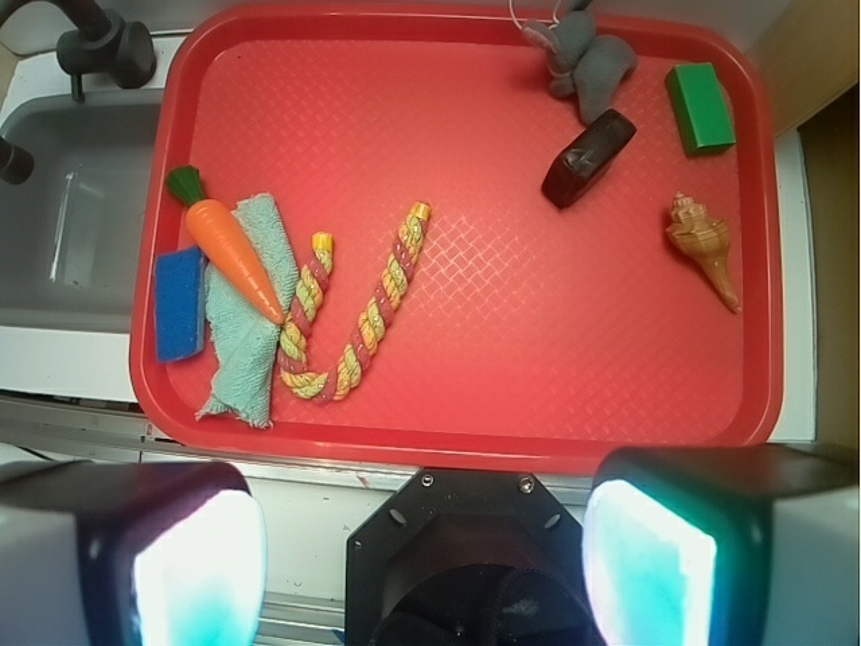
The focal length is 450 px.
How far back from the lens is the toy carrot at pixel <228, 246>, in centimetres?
Estimated at 26.6 centimetres.
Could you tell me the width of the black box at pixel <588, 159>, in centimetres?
2.4 centimetres wide.
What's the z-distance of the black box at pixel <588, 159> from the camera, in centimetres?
Depth: 24.3 centimetres.
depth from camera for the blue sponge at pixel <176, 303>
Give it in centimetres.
It's 27.1 centimetres away.
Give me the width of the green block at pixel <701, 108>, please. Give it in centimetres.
3.5 centimetres
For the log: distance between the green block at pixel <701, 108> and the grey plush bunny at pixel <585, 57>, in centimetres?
Roughly 8.4 centimetres.
